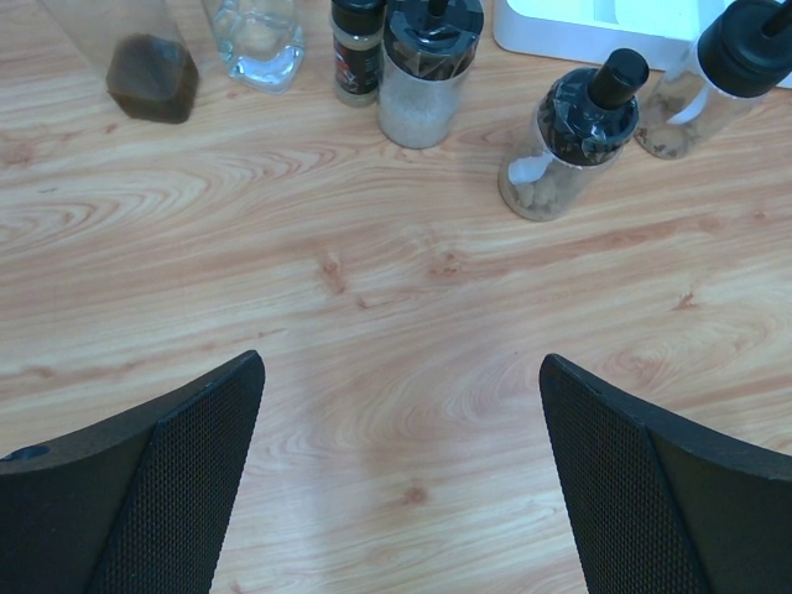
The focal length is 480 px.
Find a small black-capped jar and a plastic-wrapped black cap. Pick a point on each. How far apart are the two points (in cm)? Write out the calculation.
Small black-capped jar: pixel (355, 19), depth ~ 30.7 cm
Plastic-wrapped black cap: pixel (433, 36), depth ~ 29.0 cm
Gap across the image ~ 5.3 cm
Depth gap = 30.7 - 29.0 = 1.7 cm
Straight-line distance = sqrt(gap across the image**2 + depth gap**2) = sqrt(5.3**2 + 1.7**2) = 5.6 cm
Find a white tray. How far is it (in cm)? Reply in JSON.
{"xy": [571, 30], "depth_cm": 39.1}
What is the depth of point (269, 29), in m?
0.344
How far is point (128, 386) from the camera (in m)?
0.334
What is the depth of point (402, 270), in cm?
37.1
